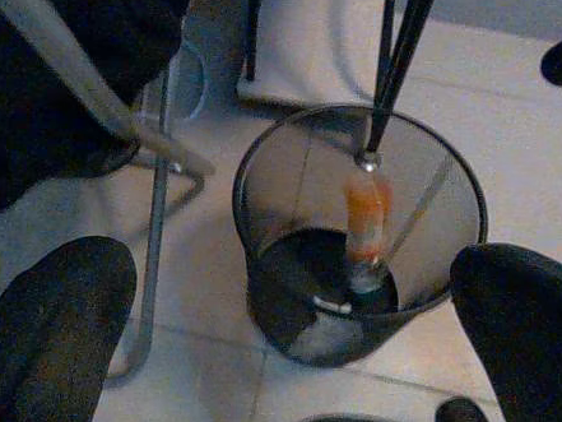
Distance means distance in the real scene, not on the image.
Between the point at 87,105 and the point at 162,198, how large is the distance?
266 millimetres

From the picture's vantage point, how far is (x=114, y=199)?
750 mm

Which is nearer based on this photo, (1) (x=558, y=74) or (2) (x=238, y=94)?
(1) (x=558, y=74)

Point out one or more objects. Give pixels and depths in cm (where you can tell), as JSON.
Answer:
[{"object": "bin", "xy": [277, 177]}, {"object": "bottle", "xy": [366, 225], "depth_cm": 66.4}]

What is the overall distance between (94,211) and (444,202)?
0.479 m

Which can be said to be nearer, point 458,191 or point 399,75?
point 458,191

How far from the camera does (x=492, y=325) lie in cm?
9.2

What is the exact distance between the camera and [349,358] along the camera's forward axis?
2.139ft

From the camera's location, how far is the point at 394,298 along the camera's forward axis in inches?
27.55

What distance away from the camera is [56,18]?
24.1 cm

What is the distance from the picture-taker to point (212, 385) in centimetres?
64.9

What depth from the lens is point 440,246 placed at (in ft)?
1.930

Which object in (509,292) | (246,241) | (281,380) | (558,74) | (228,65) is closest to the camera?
(509,292)

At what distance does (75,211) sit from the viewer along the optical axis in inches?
29.01

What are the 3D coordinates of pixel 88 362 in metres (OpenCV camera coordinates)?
(-0.030, 0.024, 0.079)

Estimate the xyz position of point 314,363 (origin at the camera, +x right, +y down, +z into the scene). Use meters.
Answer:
(0.042, 0.196, 0.664)

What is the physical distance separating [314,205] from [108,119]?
0.427m

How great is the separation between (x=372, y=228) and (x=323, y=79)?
0.274 meters
